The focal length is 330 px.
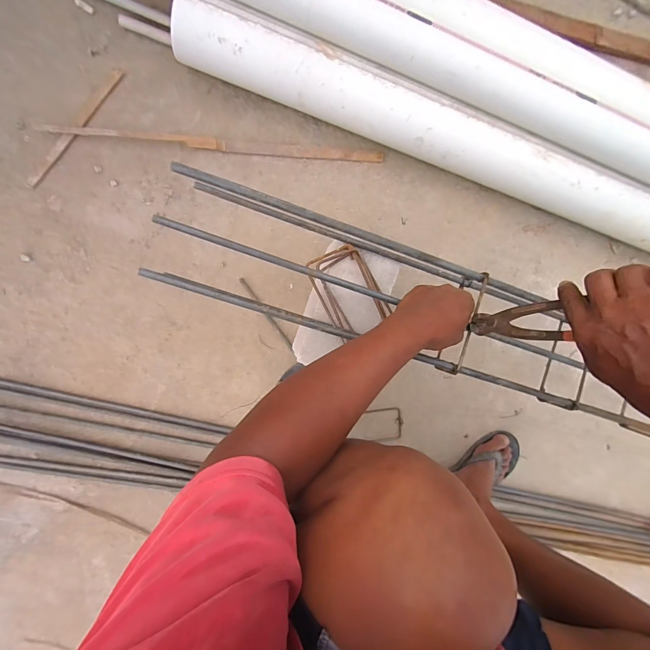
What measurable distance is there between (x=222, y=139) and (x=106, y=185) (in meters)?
0.241

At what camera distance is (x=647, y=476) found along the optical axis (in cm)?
84.3

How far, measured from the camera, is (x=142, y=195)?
2.091ft

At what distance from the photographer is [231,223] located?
663mm

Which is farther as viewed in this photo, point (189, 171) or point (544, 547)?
point (544, 547)

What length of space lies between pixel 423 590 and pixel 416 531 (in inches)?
1.15

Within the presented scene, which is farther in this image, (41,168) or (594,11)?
(594,11)

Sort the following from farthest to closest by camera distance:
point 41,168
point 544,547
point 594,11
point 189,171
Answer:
point 594,11
point 41,168
point 544,547
point 189,171

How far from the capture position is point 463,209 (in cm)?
74.0

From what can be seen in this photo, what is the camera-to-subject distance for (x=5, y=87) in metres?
0.607

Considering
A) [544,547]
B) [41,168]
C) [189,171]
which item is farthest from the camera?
[41,168]

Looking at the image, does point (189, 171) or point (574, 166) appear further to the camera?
point (574, 166)

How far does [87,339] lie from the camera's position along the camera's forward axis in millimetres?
646

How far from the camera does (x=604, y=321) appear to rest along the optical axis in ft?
0.947

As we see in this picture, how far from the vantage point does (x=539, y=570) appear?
0.500 m

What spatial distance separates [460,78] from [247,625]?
0.756 meters

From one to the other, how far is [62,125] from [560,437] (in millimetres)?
1282

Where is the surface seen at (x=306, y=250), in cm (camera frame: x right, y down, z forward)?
(-3.9, -15.9, 69.3)

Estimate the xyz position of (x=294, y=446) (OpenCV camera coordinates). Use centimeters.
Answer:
(-2.4, 9.7, 25.9)

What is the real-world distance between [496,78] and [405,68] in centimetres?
15.7

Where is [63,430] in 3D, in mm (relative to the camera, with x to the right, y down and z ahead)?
(-524, 212, 652)

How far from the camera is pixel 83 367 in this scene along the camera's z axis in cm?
64.5

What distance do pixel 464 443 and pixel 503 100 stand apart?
71.0cm
